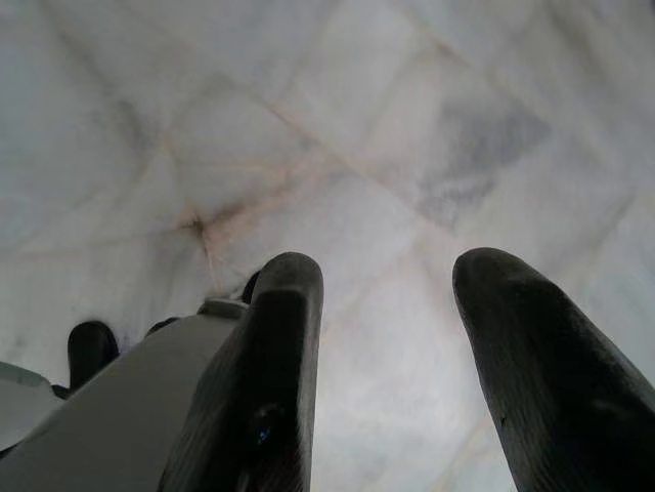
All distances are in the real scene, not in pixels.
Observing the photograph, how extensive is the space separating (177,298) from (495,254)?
2.010 feet

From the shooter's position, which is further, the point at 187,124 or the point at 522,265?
the point at 187,124

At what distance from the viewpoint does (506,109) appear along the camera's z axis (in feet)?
2.263

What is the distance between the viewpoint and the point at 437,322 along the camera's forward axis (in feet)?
2.185

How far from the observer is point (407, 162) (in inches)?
26.42

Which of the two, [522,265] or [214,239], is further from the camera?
[214,239]

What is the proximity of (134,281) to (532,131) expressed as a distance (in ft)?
2.275

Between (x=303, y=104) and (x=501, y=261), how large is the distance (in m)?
0.623

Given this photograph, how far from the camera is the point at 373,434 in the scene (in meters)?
0.656

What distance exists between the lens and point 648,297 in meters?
0.693

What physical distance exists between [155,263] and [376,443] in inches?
17.63

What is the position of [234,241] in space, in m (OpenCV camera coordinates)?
(-0.141, -0.003, 0.649)

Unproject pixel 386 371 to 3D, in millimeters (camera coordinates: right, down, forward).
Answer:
(98, 204, 659)

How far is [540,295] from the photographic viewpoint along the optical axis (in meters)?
0.073

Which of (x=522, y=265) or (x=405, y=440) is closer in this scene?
(x=522, y=265)

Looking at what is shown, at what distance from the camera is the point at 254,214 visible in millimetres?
653

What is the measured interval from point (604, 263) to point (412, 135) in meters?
0.390

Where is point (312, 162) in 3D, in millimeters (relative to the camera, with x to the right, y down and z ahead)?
(-20, -129, 661)

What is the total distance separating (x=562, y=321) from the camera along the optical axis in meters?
0.066

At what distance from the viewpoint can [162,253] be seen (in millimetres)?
641

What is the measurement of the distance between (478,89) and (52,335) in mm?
782
